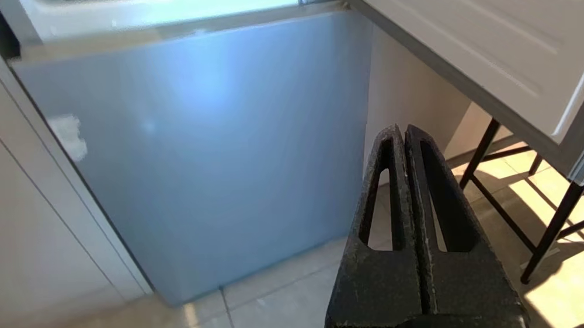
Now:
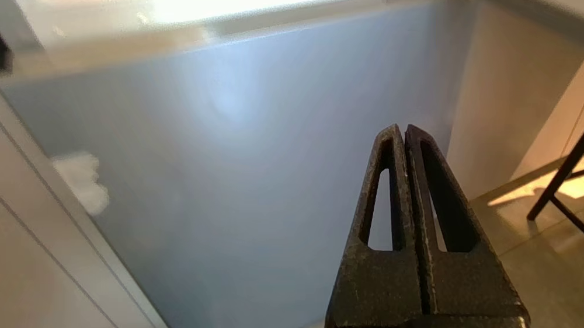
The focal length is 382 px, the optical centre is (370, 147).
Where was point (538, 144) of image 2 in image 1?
[463, 130]
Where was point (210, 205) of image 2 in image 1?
[166, 161]
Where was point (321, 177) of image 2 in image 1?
[255, 145]
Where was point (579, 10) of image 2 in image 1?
[408, 29]
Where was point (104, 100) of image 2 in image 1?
[85, 79]
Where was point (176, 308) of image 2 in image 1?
[141, 243]
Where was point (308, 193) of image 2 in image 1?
[245, 157]
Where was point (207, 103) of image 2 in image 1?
[160, 83]
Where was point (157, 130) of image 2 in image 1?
[124, 102]
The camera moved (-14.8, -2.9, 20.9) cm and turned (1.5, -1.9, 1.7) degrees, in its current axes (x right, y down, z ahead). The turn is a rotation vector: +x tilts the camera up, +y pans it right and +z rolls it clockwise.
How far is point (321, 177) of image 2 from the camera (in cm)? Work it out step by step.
Same point in image 1: (255, 145)
Lens distortion: small
Corrected for the turn = (255, 145) rotated by (-1.5, 1.9, -1.7) degrees = (269, 158)
Shift in x = 269 - 321 = -52 px
Pixels from centre = 269 - 370 = -101 px
Depth = (focal length · move right - pixels from centre · move ahead) / shift = (382 · (-14.8) - (-101) · 20.9) / (-52) = (-5653.6 - (-2110.9)) / (-52) = -3542.7 / (-52) = 68.1 cm
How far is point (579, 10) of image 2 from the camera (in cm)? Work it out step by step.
Same point in image 1: (408, 29)
Lens distortion: small
Corrected for the turn = (408, 29) rotated by (-1.5, 1.9, -1.7) degrees = (417, 38)
Shift in x = 417 - 579 = -162 px
Pixels from centre = 417 - 370 = 47 px
Depth = (focal length · move right - pixels from centre · move ahead) / shift = (382 · (-14.8) - 47 · 20.9) / (-162) = (-5653.6 - 982.3) / (-162) = -6635.9 / (-162) = 41.0 cm
